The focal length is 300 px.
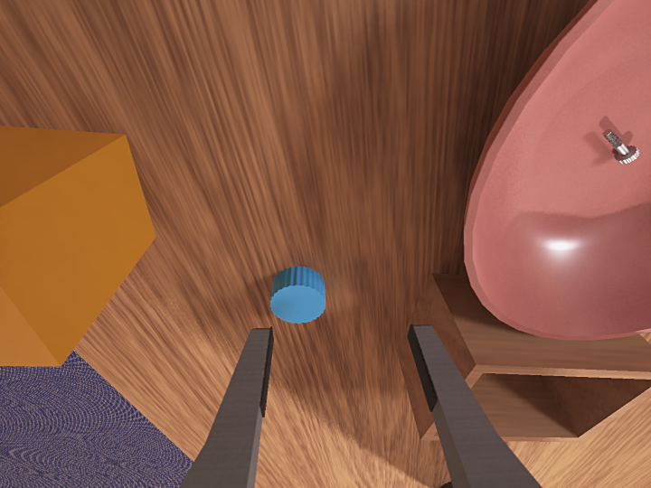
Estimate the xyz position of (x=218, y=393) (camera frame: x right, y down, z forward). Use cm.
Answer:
(-8.4, 11.8, 23.6)

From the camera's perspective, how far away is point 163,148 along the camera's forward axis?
12.3cm

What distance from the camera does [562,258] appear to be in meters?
0.15

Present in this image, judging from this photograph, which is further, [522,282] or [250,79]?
[522,282]

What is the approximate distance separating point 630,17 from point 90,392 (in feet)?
8.61

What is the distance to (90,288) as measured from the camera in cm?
10.3

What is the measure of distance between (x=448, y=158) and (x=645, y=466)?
1.765 feet

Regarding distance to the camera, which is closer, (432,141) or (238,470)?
(238,470)

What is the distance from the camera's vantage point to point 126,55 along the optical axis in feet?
0.34

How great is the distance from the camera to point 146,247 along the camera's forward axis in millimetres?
139

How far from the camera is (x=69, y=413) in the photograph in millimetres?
2054

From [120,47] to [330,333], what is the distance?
0.17 meters

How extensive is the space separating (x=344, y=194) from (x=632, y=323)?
5.70 inches

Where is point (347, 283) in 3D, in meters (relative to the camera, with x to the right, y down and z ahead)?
(0.013, 0.023, 0.172)

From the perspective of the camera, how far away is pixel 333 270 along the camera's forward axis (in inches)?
6.54

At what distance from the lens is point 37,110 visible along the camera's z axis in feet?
0.37

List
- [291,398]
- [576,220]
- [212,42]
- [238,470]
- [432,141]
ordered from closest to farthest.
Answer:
[238,470], [212,42], [432,141], [576,220], [291,398]

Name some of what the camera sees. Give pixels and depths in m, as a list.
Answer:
- bin (526, 354): 0.131 m
- cap (297, 295): 0.155 m
- bolt (621, 149): 0.122 m
- block (63, 237): 0.090 m
